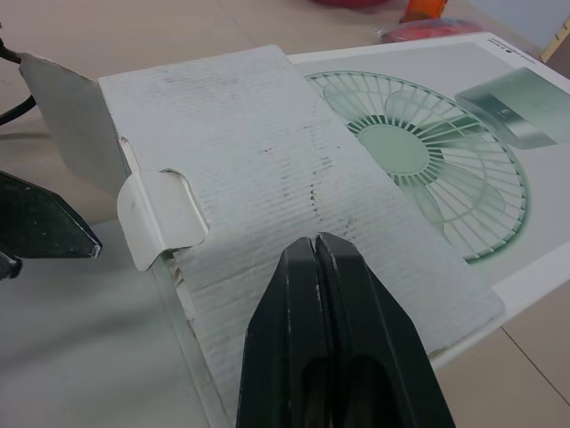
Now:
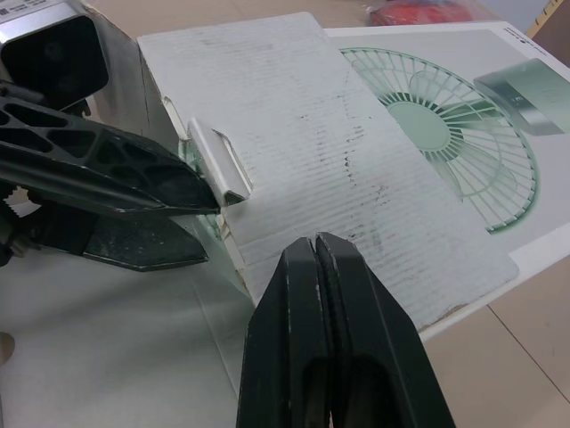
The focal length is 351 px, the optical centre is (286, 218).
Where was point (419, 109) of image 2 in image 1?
[394, 131]
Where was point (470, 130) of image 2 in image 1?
[451, 149]
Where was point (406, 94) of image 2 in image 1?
[381, 117]
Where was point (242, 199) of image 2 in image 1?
[192, 246]
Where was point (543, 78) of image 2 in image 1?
[532, 88]
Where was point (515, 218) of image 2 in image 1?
[503, 241]
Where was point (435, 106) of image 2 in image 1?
[412, 127]
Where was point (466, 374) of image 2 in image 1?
[475, 414]
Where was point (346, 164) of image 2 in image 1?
[311, 198]
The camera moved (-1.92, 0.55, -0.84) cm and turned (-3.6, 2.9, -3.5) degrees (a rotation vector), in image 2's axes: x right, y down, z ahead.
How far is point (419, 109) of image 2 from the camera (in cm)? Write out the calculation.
Match in image 1: (394, 131)
Lens distortion: small
Without the rotation = (394, 131) rotated by (3.6, -2.9, 3.5) degrees = (382, 115)
Parallax in x = 382 - 419 = -37 px
Pixels from centre = 382 - 286 = 96 px
Depth = (focal length × move right - pixels from centre × move ahead) / parallax = (351 × (-1.92) - 96 × (-0.84)) / (-37) = (-673.92 - (-80.64)) / (-37) = -593.28 / (-37) = 16.0 cm
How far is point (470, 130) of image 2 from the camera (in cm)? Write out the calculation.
Match in image 1: (451, 149)
Lens distortion: small
Without the rotation = (451, 149) rotated by (3.6, -2.9, 3.5) degrees = (436, 137)
Parallax in x = 436 - 470 = -34 px
Pixels from centre = 436 - 286 = 150 px
Depth = (focal length × move right - pixels from centre × move ahead) / parallax = (351 × (-1.92) - 150 × (-0.84)) / (-34) = (-673.92 - (-126)) / (-34) = -547.92 / (-34) = 16.1 cm
